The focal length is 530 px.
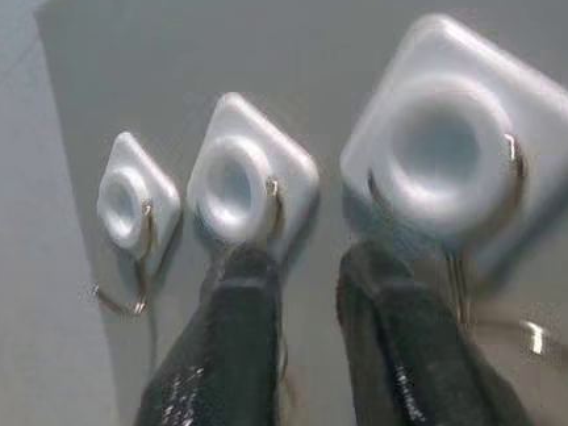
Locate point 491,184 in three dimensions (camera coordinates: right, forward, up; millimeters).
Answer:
(38, 100, 5)

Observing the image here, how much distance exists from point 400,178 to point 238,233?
0.174 feet

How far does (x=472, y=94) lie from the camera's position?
100 mm

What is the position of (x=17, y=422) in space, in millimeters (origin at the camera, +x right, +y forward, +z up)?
(-176, 337, -139)

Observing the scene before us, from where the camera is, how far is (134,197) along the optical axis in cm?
18.2

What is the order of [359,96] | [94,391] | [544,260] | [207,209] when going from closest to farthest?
[544,260], [359,96], [207,209], [94,391]

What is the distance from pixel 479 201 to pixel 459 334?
0.115 feet

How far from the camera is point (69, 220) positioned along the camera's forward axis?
0.787ft

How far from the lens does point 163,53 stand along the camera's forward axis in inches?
6.77

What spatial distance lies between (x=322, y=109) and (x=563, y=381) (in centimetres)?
7.7

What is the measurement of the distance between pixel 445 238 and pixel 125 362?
0.160 m

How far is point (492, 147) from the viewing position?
99 millimetres

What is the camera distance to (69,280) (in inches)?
9.86

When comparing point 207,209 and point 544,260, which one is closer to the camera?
point 544,260

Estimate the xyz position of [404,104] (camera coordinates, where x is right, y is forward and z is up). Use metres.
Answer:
(0.024, 0.110, 0.022)

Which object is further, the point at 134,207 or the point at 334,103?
the point at 134,207

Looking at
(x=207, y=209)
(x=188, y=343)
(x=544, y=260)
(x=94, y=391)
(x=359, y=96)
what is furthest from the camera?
(x=94, y=391)

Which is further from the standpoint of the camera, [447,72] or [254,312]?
[447,72]

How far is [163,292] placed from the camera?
0.189 metres

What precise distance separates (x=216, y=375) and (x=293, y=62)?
0.092 meters

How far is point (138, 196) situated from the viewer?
0.180 metres

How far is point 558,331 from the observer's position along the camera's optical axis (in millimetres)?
98

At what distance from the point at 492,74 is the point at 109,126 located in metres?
0.145
